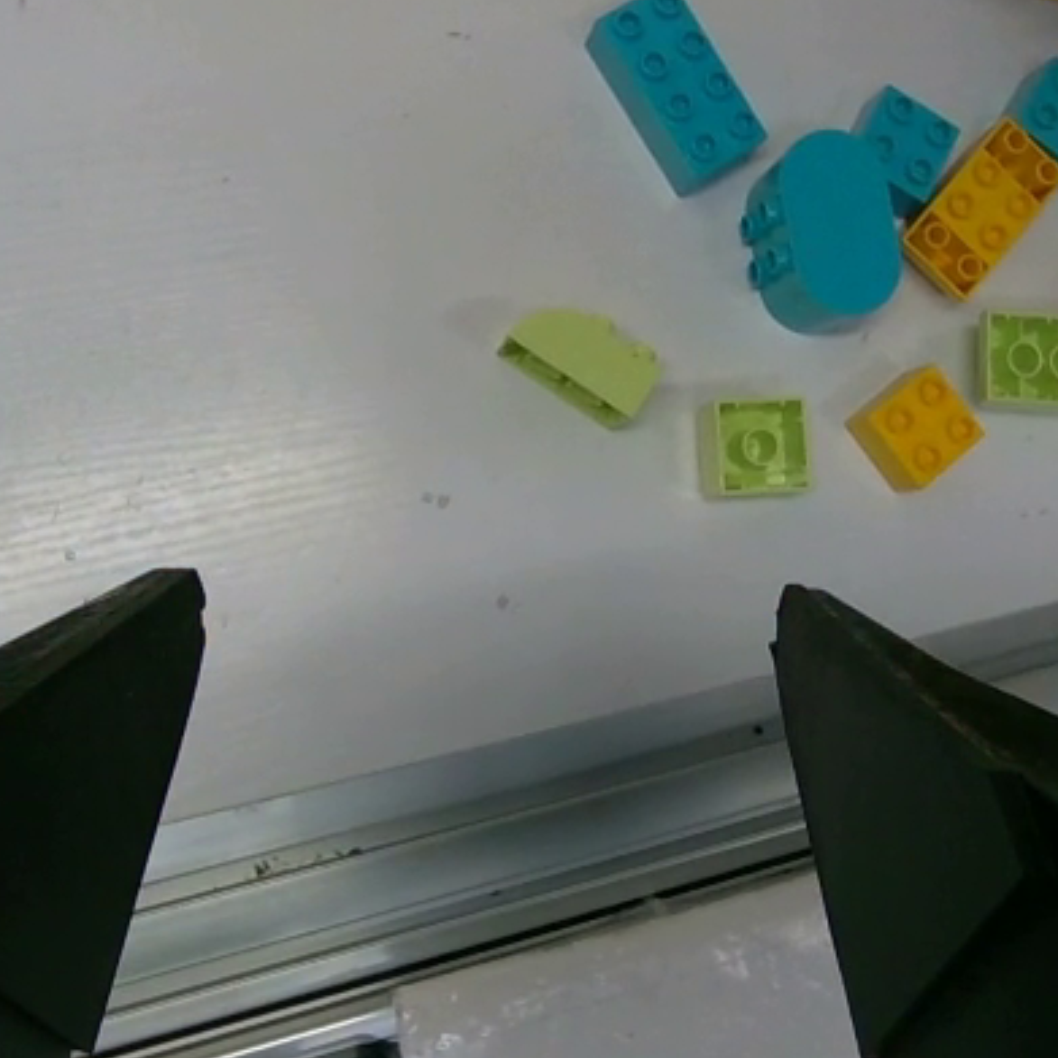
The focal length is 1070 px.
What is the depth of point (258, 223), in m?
0.349
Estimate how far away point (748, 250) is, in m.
0.375
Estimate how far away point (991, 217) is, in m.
0.371
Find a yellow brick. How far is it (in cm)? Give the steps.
Location: (918, 423)
Opposite edges: (874, 464), (959, 394)
Apparent size = sqrt((959 - 874)^2 + (464 - 394)^2) = 110 px
Real size ≈ 3.7 cm
Depth = focal length * real size / apparent size = 1070 * 3.7 / 110 = 36.0 cm
